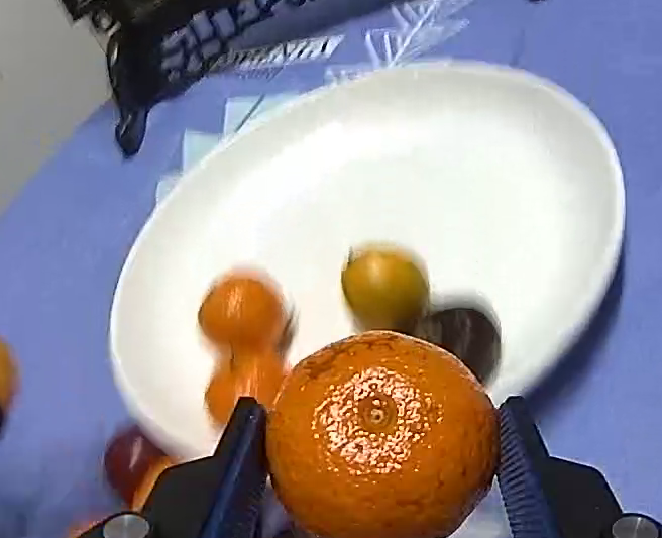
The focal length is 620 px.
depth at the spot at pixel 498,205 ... 299 millimeters
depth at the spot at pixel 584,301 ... 208 millimeters
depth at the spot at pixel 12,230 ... 516 millimeters
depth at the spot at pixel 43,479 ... 297 millimeters
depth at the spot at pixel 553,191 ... 281 millimeters
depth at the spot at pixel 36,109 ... 1353 millimeters
